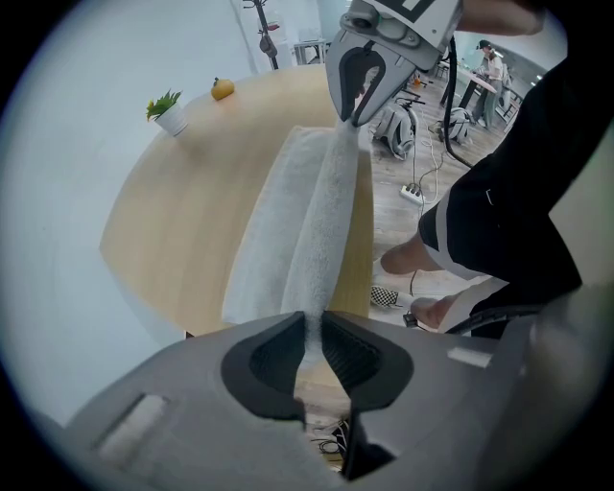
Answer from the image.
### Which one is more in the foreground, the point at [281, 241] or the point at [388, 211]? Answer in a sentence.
The point at [281, 241] is nearer the lens.

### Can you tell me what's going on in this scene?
Two grippers are holding opposite ends of a pale towel's edge over a light wooden table, seemingly to fold it. A small potted plant and a round yellow-orange object sit near the far edge of the table. To the right are a person's legs in dark shorts, with bags, cables and another person in the background.

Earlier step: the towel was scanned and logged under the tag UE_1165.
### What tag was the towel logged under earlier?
The towel was logged under the tag UE_1165.

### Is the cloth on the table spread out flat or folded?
It is partly folded, with one long edge pinched and lifted by two grippers.

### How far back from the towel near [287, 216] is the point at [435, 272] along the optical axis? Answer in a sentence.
That's about 60.4 cm.

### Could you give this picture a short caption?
Two grippers folding a pale towel

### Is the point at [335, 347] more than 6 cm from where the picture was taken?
Yes

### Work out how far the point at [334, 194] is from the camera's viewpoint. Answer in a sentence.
I'd estimate 13.8 cm.

